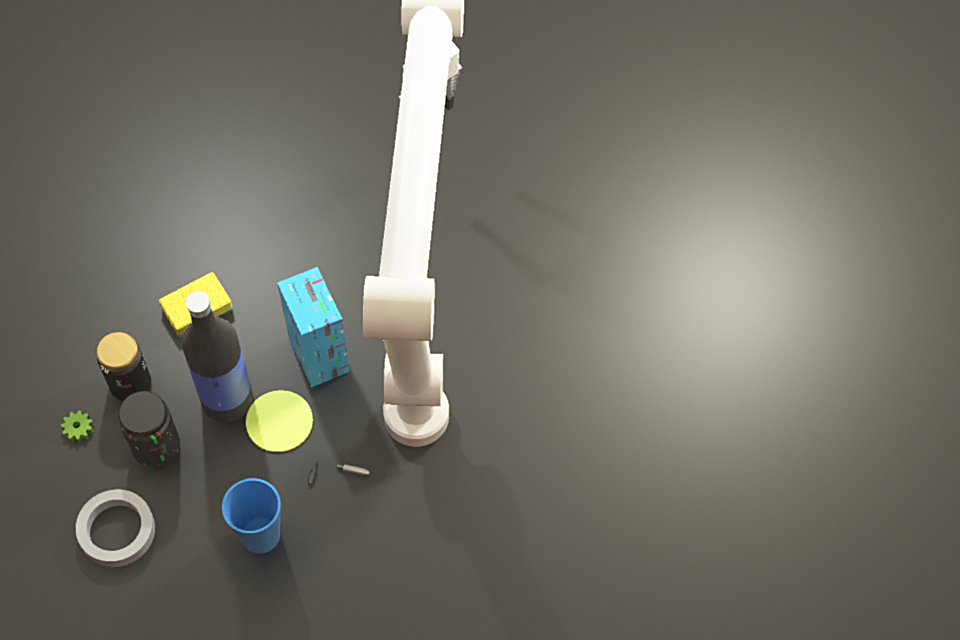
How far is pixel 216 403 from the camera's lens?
2417mm

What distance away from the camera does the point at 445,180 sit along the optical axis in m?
2.66

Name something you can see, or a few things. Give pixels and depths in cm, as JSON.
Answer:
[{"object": "sponge", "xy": [178, 297], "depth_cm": 253.2}]

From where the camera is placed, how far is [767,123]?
2715 mm

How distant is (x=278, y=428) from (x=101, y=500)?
0.27 meters

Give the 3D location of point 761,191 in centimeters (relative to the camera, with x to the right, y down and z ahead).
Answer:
(43.7, -19.9, 265.7)

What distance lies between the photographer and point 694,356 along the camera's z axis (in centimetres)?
252.6

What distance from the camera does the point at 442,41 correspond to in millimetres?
2176

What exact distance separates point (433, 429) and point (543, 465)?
166 mm

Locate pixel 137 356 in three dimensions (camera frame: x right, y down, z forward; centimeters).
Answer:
(-48.1, 5.1, 240.8)

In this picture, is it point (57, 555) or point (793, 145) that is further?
point (793, 145)

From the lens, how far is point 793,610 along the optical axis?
2350 mm

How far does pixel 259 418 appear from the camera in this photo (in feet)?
8.11

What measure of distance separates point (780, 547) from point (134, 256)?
3.449 feet

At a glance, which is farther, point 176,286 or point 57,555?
point 176,286

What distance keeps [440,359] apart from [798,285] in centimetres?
59.4

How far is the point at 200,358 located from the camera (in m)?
2.30

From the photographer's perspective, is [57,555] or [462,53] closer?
[57,555]
